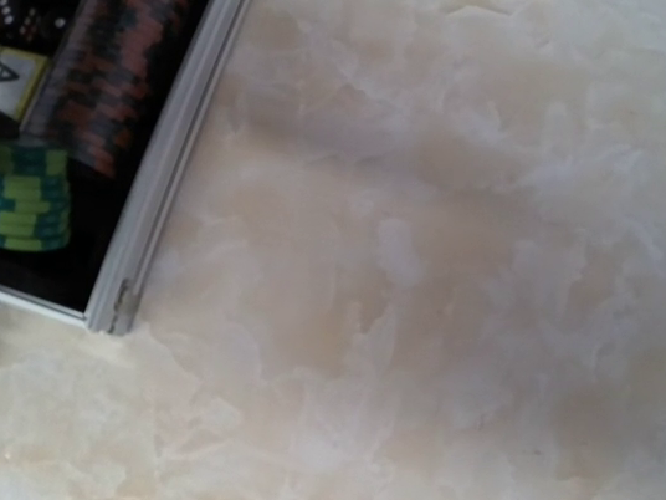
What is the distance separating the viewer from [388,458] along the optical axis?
0.684 ft

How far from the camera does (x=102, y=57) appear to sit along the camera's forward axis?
19.2 centimetres

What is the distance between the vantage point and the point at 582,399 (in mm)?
211

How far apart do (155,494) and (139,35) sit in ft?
0.510

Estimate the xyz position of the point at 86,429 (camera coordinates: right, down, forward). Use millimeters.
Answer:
(-87, 64, 211)

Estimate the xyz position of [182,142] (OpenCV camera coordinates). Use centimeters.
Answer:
(-5.2, -3.7, 21.6)

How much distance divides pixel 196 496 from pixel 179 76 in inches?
5.58

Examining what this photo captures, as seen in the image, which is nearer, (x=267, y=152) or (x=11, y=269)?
(x=11, y=269)

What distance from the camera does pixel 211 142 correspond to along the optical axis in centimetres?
23.2

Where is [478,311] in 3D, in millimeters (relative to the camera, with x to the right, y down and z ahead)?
(51, 21, 218)

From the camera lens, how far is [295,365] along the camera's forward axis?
0.215 m

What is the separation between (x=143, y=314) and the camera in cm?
21.9

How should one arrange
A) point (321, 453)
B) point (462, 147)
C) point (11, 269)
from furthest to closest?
point (462, 147) > point (321, 453) > point (11, 269)

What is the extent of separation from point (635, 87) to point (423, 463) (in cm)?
16.6

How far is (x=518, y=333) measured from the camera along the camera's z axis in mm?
216

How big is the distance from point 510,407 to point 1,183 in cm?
17.4

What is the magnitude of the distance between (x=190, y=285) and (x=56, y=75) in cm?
8.5

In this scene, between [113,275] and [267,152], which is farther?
[267,152]

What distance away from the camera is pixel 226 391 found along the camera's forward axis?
214 millimetres

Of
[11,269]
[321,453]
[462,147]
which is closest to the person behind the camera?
[11,269]

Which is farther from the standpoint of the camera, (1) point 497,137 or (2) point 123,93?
(1) point 497,137

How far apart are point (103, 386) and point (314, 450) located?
0.255ft

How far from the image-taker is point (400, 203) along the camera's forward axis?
0.741 feet
